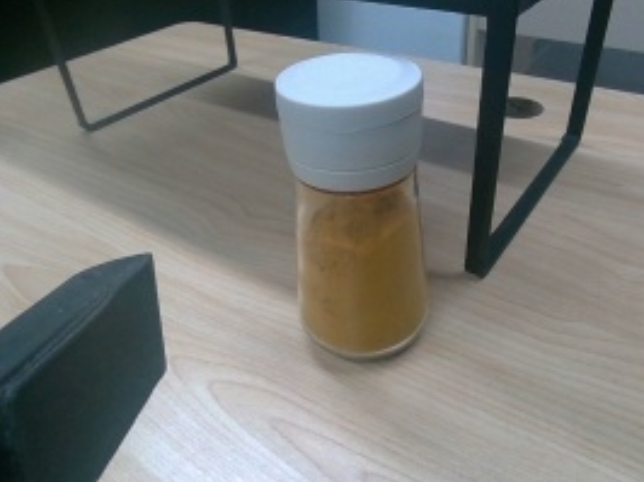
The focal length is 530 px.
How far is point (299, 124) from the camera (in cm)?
21.4
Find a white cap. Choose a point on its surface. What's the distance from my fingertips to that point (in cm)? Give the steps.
Where the fingertips would meet: pixel (403, 277), depth: about 11.2 cm
White cap: pixel (349, 95), depth: about 20.8 cm
Forward = object depth - fingertip depth = 20.8 - 11.2 = 9.6 cm
Right of the fingertips: about -1.3 cm
Down from the fingertips: about -6.5 cm
Total distance = sqrt(forward^2 + right^2 + down^2) = sqrt(9.6^2 + (-1.3)^2 + (-6.5)^2) = 11.7 cm
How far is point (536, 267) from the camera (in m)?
0.35
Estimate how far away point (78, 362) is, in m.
0.07
